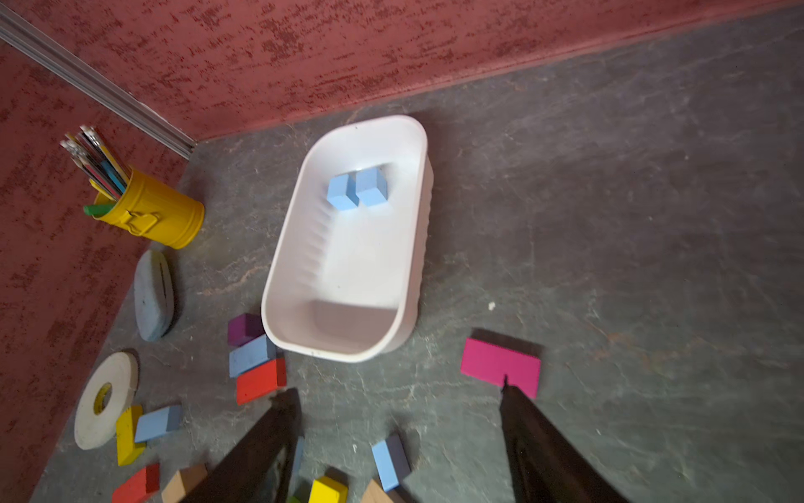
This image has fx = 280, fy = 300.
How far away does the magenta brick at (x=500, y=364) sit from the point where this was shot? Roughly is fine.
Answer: I'd say 23 centimeters.
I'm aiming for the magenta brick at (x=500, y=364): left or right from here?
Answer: That's right.
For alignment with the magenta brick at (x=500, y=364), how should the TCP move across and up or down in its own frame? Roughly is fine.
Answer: Go 8 centimeters right and 10 centimeters down.
